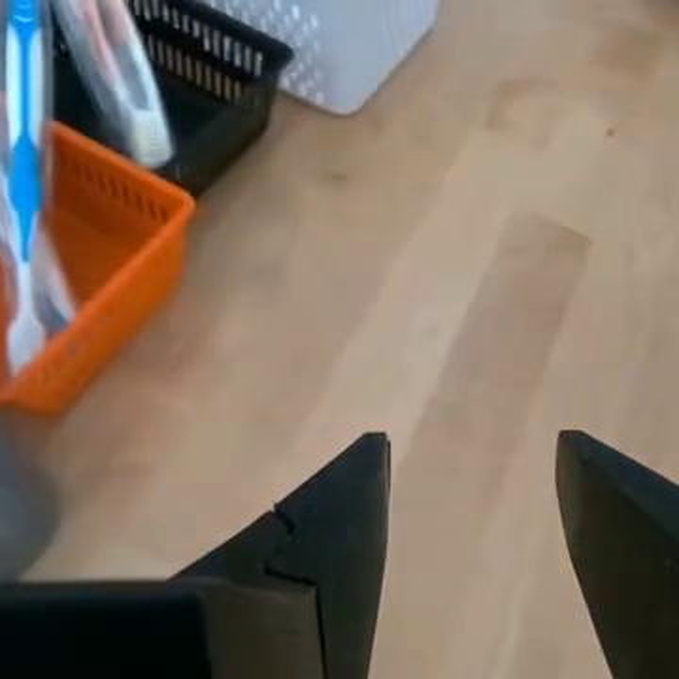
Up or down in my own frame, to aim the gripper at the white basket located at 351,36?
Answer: up
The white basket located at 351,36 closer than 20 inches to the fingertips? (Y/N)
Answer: Y
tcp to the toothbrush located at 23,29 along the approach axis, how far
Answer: 0.197 metres
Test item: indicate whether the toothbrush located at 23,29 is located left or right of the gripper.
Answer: left
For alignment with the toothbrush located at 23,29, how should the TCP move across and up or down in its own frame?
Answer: left by 0.180 metres / up by 0.095 metres
